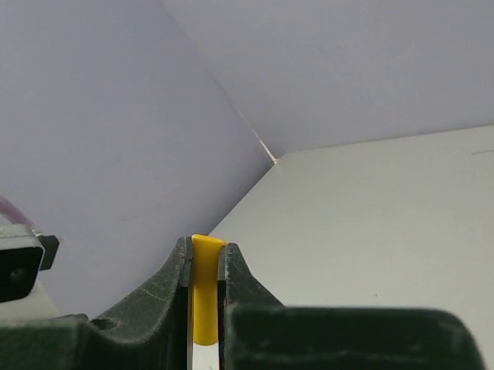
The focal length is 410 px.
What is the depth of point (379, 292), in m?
0.481
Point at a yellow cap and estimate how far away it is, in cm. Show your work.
Pixel: (207, 247)
Opposite edges: (209, 236), (209, 344)
Size in pixels = 344 - 236 = 108 px
True size ≈ 4.3 cm
Distance = focal length · true size / size in pixels = 410 · 4.3 / 108 = 16.3 cm
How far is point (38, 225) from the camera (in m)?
0.765
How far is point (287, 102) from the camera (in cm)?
86.7
